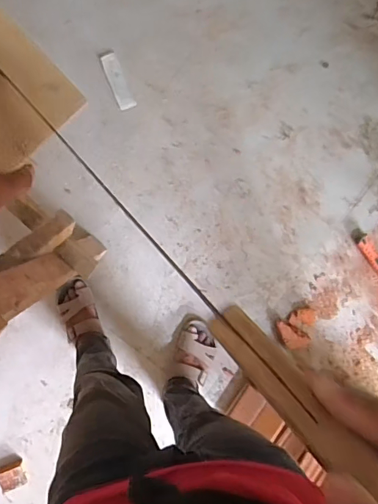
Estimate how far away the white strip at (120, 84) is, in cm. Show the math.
Opposite edges: (105, 52), (128, 109)
Actual size ≈ 16.8 cm
Apparent size = sqrt((128 - 105)^2 + (109 - 52)^2) = 61 px
Focal length ≈ 440 px
Depth = focal length * actual size / apparent size = 440 * 16.8 / 61 = 121.2 cm
